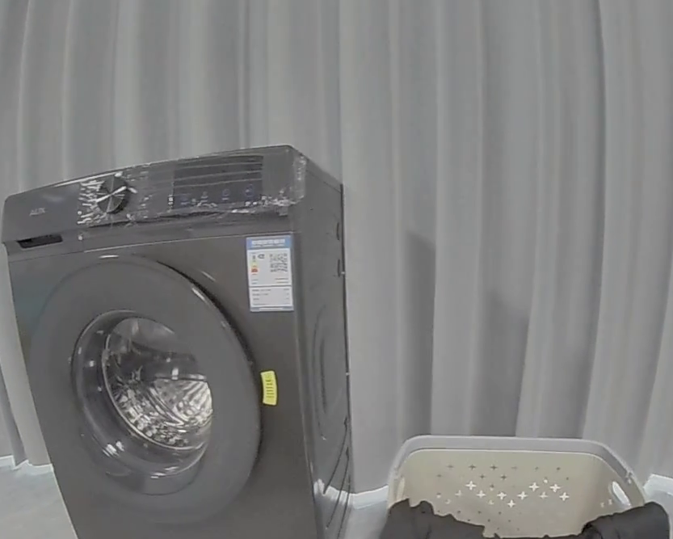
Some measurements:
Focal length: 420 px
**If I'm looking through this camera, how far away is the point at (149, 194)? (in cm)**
65.7

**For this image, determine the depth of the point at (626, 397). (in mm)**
933

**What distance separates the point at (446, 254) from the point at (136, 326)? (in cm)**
68.5

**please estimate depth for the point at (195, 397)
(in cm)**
79.8

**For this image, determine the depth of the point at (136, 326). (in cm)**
78.3

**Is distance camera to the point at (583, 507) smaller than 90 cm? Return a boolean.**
True

